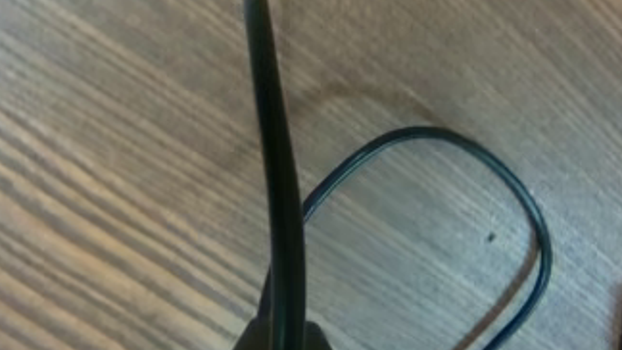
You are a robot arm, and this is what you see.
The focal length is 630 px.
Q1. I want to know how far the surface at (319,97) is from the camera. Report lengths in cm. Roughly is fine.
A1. It's 17 cm away.

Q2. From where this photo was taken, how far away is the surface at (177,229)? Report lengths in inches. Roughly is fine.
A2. That's 7 in.

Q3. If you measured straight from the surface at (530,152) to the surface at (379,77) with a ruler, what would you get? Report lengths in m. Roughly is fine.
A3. Best guess: 0.06 m.

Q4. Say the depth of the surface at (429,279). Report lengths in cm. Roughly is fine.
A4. About 20 cm.

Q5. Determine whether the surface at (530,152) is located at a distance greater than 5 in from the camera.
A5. Yes

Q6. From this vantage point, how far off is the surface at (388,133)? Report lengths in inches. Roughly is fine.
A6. Looks like 7 in.

